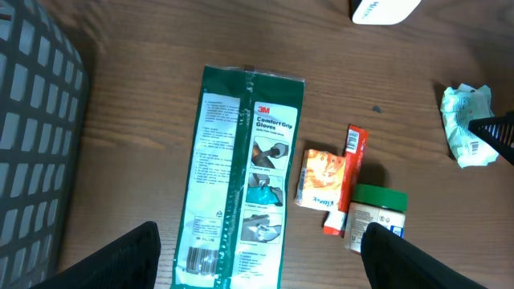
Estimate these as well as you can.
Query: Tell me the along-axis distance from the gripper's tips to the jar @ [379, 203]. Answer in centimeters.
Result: 17.6 cm.
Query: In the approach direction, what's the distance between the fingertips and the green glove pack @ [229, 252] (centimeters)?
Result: 15.9 cm.
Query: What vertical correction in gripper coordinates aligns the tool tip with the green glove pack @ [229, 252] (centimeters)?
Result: Down: 18.9 cm.
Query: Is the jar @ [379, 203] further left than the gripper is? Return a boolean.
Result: False
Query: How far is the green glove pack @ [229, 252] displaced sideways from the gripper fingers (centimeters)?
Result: Left: 3.6 cm.
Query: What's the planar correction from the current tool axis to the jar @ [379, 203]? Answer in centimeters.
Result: Right: 14.4 cm and down: 12.6 cm.
